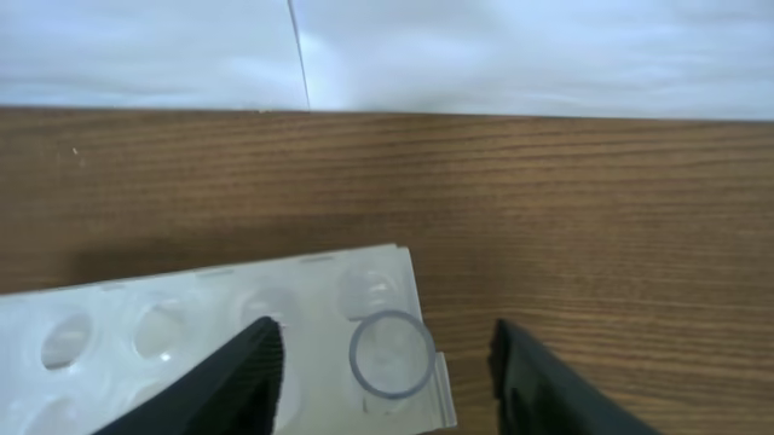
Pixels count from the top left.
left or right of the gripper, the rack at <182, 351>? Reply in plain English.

For alignment with the rack at <182, 351>, the direction of travel is left.

